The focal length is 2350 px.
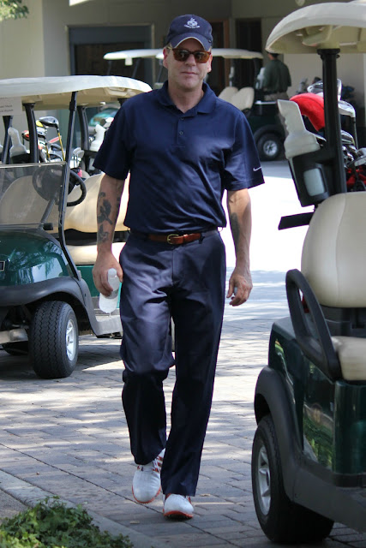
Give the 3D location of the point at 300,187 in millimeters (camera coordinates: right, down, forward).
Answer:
(411, -304, 8211)

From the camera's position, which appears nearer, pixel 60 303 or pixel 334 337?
pixel 334 337

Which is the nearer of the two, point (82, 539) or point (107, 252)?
point (82, 539)

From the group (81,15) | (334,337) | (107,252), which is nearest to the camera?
(334,337)

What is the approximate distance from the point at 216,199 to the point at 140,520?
1157 mm

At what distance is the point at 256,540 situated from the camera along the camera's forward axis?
25.4ft

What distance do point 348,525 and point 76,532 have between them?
1.09 m

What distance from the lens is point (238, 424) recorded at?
444 inches

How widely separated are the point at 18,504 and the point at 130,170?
4.14 ft

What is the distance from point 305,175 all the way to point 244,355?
6.97m

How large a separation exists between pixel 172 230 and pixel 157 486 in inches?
39.9

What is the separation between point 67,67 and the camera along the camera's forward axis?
2180 inches

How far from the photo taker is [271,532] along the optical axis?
7.60 meters

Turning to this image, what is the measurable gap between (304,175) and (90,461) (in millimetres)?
2280

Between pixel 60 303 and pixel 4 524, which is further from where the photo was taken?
pixel 60 303

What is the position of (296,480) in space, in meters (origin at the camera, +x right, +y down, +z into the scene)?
(0.34, 0.62, 7.03)

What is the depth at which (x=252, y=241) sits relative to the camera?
86.8 feet

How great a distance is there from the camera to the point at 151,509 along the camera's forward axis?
8555 mm

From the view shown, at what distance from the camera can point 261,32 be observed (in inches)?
2172

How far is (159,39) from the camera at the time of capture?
56.5m

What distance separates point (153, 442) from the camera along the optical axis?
8430mm

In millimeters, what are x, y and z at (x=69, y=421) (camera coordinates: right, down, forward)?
(-560, 732, 11617)

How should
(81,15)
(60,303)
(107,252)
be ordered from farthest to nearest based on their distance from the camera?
(81,15) → (60,303) → (107,252)
